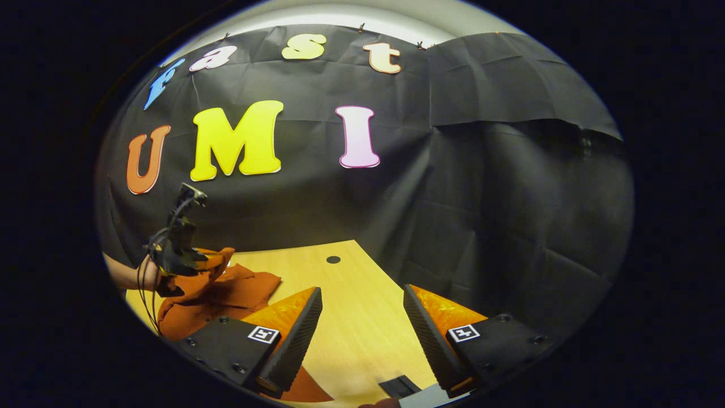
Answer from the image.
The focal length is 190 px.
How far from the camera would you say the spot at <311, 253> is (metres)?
Roughly 0.680 m.
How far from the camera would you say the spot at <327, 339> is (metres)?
Roughly 0.285 m.
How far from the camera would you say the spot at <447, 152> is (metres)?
Roughly 0.701 m.
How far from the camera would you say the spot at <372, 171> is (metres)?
Roughly 0.735 m.
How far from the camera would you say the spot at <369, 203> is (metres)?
Roughly 0.782 m.
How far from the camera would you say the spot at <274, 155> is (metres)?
Roughly 0.548 m.
